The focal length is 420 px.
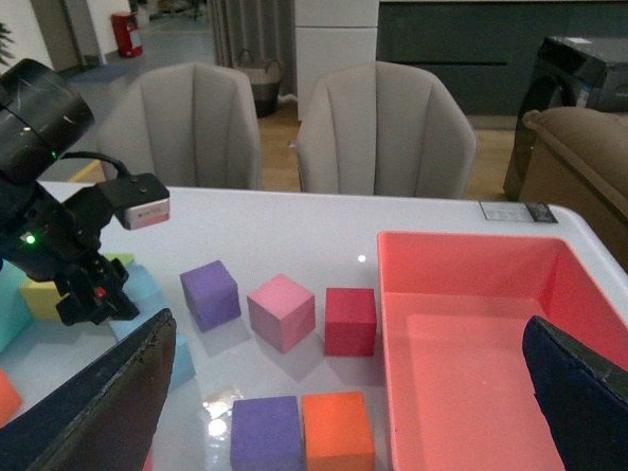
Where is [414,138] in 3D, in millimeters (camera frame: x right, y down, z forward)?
(281, -272, 1174)

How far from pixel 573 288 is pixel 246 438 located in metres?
0.419

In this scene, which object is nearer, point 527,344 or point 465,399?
point 527,344

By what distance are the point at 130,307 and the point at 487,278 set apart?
1.498ft

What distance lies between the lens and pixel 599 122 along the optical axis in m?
1.319

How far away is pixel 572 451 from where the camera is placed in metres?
0.084

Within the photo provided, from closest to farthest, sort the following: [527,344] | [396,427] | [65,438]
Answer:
[65,438] → [527,344] → [396,427]

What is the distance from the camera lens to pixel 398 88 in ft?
3.744

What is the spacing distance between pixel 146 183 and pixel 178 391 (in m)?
0.247

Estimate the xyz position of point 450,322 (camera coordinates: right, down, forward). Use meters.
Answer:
(0.184, 0.117, 0.568)

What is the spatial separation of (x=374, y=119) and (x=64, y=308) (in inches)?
37.63

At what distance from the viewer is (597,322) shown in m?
0.463

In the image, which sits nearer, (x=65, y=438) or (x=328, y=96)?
(x=65, y=438)

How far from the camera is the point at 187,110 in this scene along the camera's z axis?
1174mm

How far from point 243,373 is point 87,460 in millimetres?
463

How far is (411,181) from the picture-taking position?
123.4cm

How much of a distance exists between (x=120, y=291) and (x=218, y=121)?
2.727ft

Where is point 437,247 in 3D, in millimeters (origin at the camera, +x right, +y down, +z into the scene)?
(166, 16, 566)

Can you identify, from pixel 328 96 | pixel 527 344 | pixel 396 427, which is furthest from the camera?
pixel 328 96

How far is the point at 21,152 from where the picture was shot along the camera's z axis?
0.949ft

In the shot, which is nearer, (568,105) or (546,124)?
(546,124)

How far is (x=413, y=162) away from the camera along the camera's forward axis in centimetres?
120.5

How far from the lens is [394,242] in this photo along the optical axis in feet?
1.870
